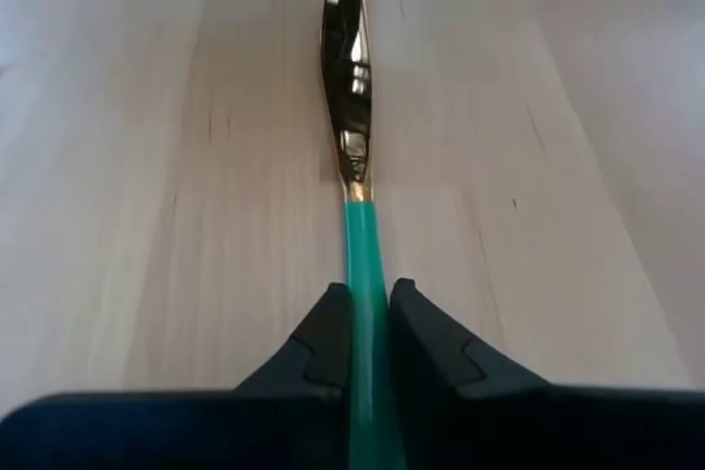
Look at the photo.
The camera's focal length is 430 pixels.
Vertically, in the gripper's view, how far is the green handle seen at (376, 452) from the jaws' center line? Answer in inches.
-> down 0.5 in
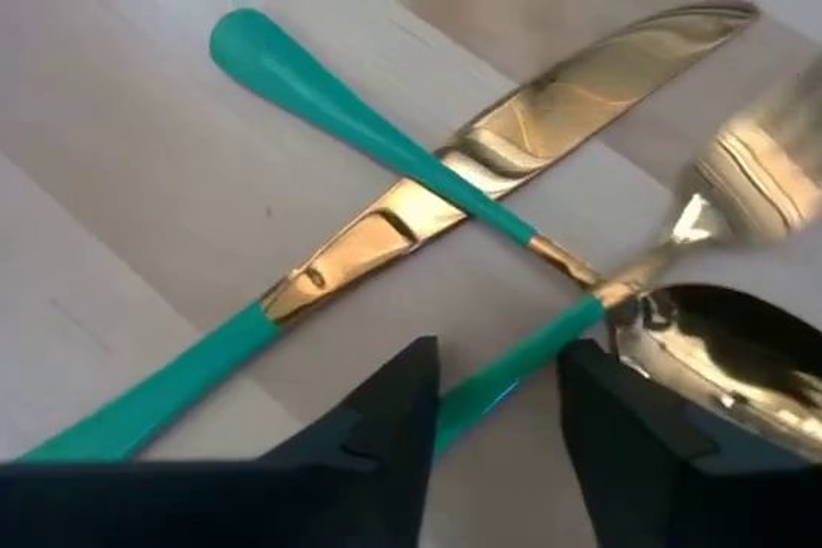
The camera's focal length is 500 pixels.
Vertically, in the gripper's view, how far is the green handle seen at (111, 434) from the jaws' center line? Answer in inches.
-> down 0.3 in
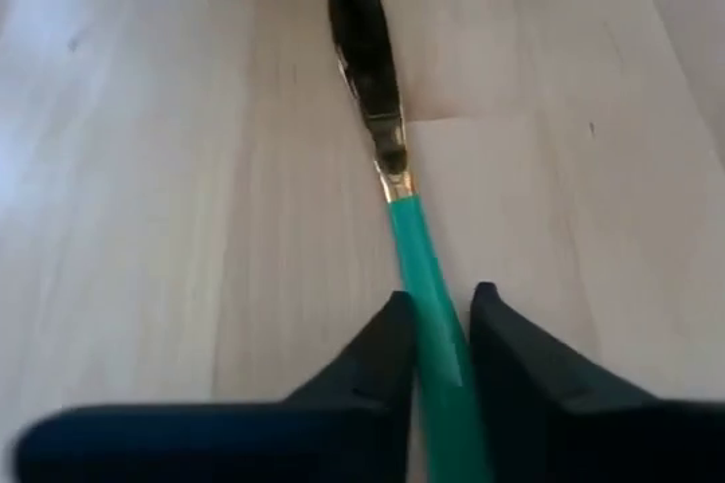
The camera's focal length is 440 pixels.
Vertically, in the gripper's view, how far is the knife seen at (359, 24) from the jaws' center line?
a. down 2.7 in
b. up 2.7 in
-> b
